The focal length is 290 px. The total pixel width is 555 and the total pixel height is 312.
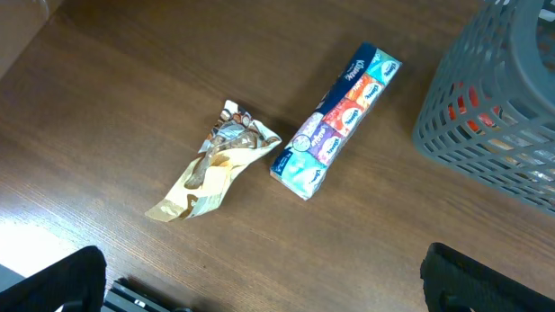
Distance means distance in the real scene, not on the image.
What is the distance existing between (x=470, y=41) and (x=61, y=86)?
0.637m

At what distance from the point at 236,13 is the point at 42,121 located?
0.382m

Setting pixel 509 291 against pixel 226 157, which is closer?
pixel 509 291

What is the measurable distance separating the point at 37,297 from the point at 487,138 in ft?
1.300

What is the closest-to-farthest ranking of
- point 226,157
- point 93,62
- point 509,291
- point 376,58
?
1. point 509,291
2. point 226,157
3. point 376,58
4. point 93,62

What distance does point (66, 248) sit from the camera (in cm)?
43.8

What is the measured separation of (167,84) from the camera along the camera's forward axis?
50.5cm

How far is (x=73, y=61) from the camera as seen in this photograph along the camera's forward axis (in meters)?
0.507

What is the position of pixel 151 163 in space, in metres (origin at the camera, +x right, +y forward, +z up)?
(-0.205, 0.473, -0.012)

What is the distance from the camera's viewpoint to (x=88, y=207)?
453 millimetres

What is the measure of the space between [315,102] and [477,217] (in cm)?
32.9

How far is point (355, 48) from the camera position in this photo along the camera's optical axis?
21.16 inches

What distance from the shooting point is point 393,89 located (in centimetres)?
52.2

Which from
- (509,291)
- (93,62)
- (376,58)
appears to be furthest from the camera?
(93,62)

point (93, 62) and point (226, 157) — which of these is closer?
point (226, 157)

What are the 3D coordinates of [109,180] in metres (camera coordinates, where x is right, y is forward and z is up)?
(-0.269, 0.464, -0.039)

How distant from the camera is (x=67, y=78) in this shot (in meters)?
0.500

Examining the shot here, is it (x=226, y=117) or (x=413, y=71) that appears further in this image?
(x=413, y=71)

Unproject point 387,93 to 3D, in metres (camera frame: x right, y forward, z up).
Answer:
(0.195, 0.519, 0.112)

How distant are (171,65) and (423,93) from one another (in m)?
0.450

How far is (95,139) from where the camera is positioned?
1.566ft

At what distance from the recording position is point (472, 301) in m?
0.077

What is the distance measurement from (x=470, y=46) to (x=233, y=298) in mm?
480
